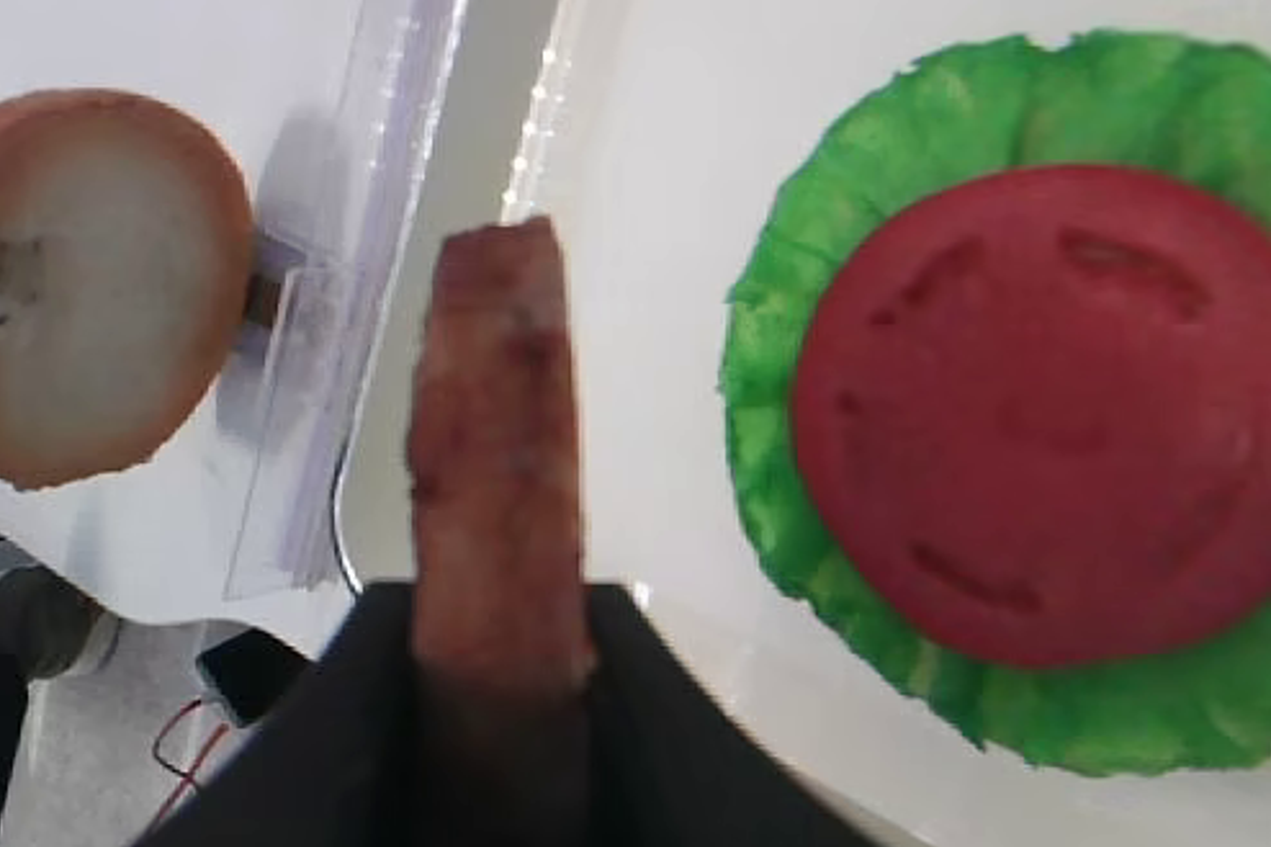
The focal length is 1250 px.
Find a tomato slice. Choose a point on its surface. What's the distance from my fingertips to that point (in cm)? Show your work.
Where the fingertips would meet: at (491, 664), depth: about 12.2 cm
Tomato slice: at (1051, 384), depth: about 20.3 cm
Ahead = object depth - fingertip depth = 20.3 - 12.2 = 8.1 cm
Right of the fingertips: about 9.0 cm
Down from the fingertips: about -2.9 cm
Total distance = sqrt(ahead^2 + right^2 + down^2) = sqrt(8.1^2 + 9.0^2 + (-2.9)^2) = 12.5 cm
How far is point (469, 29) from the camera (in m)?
0.271
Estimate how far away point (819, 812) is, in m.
0.079
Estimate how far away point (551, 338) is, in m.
0.106
